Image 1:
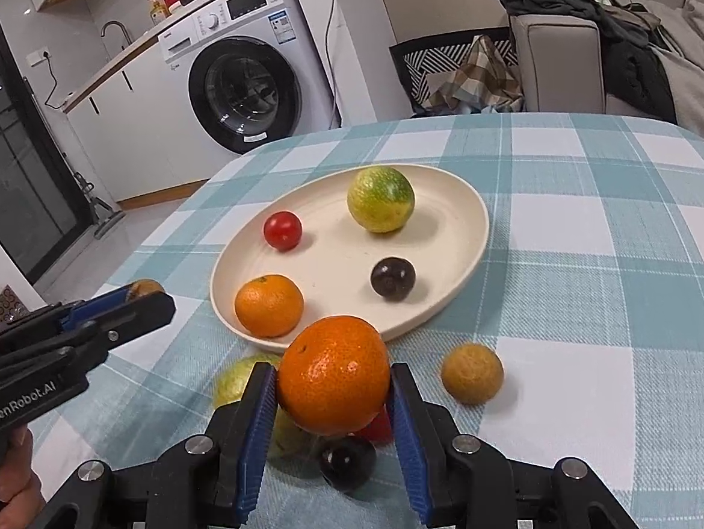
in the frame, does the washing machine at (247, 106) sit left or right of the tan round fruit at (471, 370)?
Left
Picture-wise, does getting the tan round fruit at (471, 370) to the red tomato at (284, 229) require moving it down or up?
Up
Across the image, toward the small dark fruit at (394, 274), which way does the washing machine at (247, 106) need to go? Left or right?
Right
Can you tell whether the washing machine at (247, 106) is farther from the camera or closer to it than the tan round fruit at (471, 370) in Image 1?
Farther
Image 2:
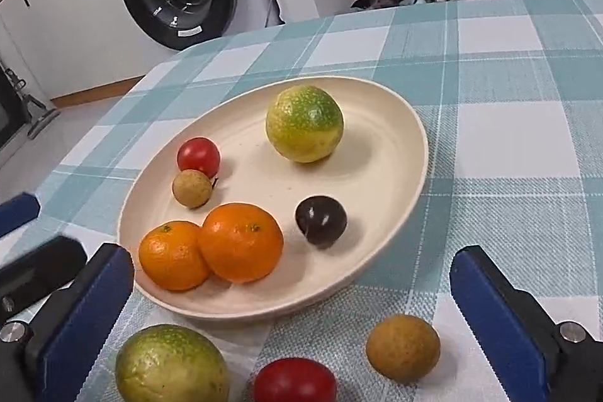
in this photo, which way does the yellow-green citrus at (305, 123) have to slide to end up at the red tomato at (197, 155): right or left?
Left
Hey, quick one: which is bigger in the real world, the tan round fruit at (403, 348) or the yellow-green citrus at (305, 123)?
The yellow-green citrus
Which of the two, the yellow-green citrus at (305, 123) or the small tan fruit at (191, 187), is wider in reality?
The yellow-green citrus
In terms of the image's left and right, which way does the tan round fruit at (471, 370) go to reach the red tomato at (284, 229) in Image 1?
Left
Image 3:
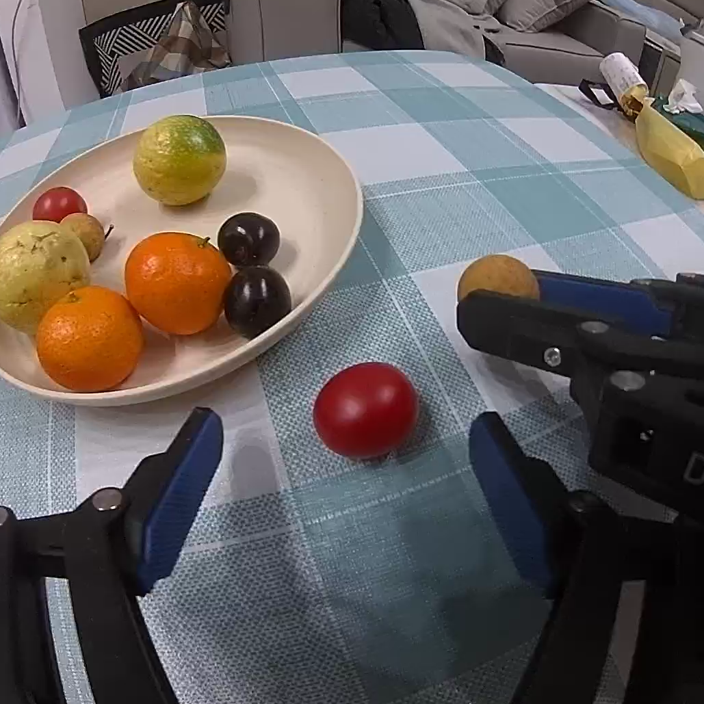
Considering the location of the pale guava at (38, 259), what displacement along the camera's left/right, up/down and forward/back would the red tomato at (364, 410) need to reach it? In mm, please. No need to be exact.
119 mm left; 46 mm up; 11 mm forward
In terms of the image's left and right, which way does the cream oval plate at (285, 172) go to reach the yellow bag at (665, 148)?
Right
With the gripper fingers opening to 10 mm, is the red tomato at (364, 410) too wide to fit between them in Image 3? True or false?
True
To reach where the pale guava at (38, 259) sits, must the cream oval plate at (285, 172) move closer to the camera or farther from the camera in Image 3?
Closer
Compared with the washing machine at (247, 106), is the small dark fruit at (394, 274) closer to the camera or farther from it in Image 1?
Closer
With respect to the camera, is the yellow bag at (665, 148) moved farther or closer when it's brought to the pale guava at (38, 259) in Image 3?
Closer
